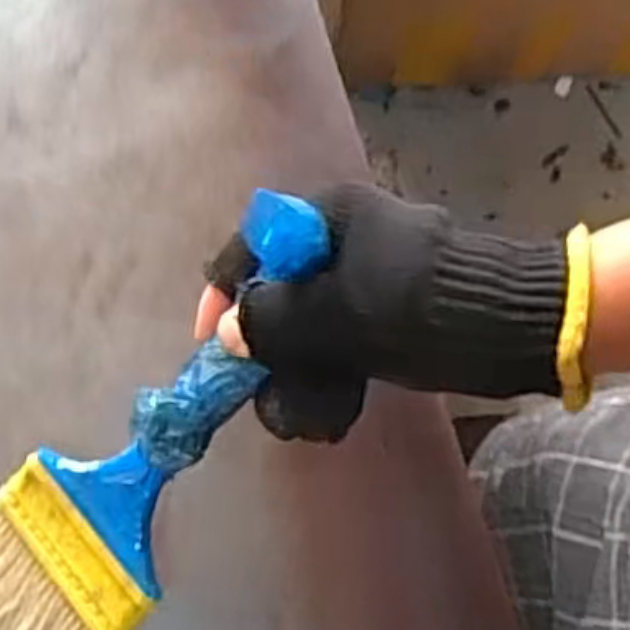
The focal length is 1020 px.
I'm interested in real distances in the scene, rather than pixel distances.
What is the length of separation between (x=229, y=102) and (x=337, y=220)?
15.3 cm

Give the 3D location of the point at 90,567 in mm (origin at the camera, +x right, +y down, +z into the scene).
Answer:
(-83, 92, 380)

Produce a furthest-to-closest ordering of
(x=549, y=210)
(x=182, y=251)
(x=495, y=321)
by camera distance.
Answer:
(x=549, y=210) → (x=182, y=251) → (x=495, y=321)

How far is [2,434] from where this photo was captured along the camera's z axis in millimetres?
431

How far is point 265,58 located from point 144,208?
0.326ft

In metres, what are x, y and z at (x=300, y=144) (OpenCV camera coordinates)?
(-0.007, -0.080, 0.476)

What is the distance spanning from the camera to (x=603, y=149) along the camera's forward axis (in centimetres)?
135.2

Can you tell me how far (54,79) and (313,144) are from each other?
0.130 meters

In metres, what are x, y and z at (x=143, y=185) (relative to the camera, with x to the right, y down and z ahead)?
(-0.079, -0.060, 0.463)

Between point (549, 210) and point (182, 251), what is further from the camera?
point (549, 210)

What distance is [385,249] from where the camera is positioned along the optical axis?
34.6 cm

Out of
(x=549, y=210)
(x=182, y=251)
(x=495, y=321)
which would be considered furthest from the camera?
(x=549, y=210)

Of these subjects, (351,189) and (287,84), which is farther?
(287,84)

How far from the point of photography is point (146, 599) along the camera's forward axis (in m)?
0.374

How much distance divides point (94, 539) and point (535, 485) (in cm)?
28.5

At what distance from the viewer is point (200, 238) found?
0.459m

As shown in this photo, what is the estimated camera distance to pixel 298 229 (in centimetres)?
32.8

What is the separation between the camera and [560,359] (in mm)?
334

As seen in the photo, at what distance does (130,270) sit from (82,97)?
0.307 feet

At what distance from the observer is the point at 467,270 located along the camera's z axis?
1.119 feet

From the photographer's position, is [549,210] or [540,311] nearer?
[540,311]

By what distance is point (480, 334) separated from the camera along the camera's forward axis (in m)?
0.336

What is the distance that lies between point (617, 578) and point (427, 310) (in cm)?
22.8
